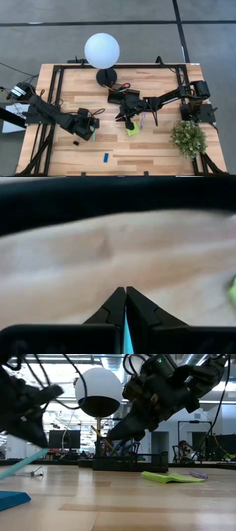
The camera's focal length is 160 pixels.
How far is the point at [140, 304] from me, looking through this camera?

7.8 centimeters

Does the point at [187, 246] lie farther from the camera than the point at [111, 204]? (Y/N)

Y

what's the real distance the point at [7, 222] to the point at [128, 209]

13.4 centimeters

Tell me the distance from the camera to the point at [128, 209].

20.2 centimeters

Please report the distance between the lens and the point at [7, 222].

13.4 centimeters

